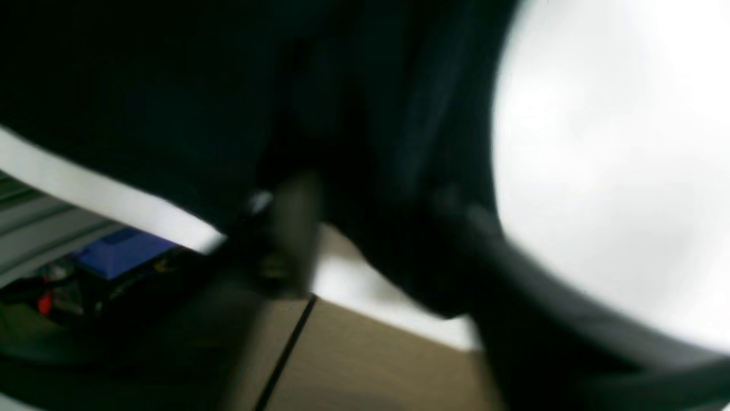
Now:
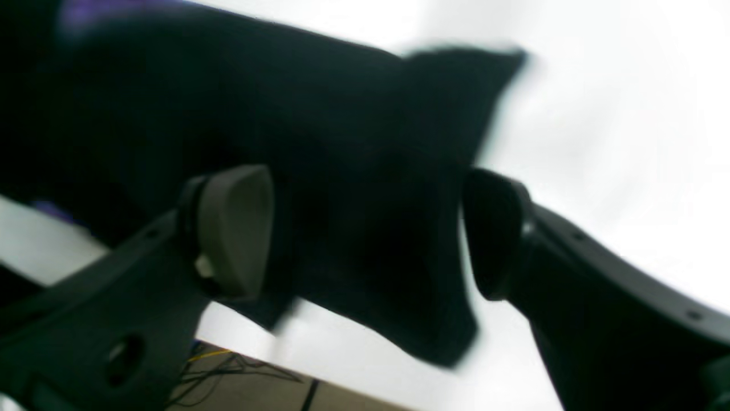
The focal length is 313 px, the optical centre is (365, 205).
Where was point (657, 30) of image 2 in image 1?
out of view
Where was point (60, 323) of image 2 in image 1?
on the gripper
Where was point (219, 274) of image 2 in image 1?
on the gripper
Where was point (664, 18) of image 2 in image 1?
out of view
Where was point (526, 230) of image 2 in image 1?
on the gripper
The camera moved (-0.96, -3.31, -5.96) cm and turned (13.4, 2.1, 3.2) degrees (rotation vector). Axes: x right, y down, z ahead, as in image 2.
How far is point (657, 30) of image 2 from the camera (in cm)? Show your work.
Match in image 1: out of view, so can't triangulate
Estimated depth ≈ 17.0 cm
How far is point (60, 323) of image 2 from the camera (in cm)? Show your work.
Match in image 1: it moves with the camera, so can't triangulate
Estimated depth ≈ 4.6 cm
